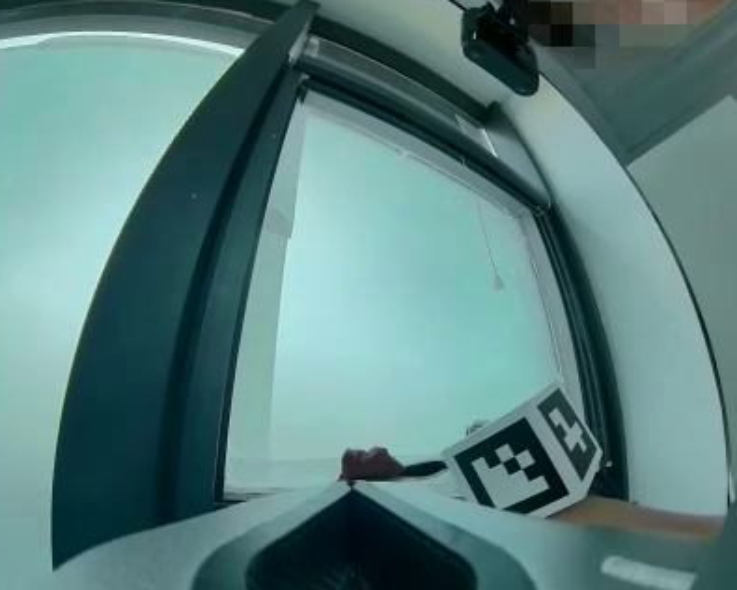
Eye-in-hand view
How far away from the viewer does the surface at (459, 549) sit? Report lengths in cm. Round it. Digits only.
5
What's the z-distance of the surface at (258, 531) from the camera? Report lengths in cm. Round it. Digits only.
6
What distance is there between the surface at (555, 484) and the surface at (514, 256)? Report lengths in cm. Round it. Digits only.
75
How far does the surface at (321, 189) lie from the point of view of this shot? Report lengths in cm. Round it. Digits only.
50
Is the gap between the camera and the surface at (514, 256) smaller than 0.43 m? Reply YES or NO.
NO
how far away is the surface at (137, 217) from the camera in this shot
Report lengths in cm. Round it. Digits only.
21
